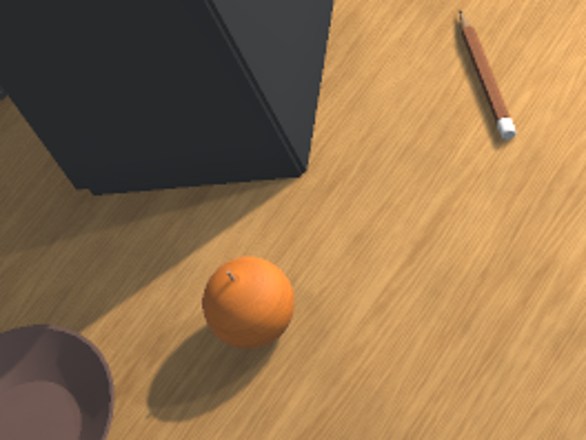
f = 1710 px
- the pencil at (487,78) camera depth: 4.0 ft.
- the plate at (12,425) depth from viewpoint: 3.9 ft.
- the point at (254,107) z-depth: 3.9 ft.
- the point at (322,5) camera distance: 4.3 ft.
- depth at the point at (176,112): 3.9 ft.
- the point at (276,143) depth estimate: 4.0 ft.
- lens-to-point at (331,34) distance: 4.3 ft.
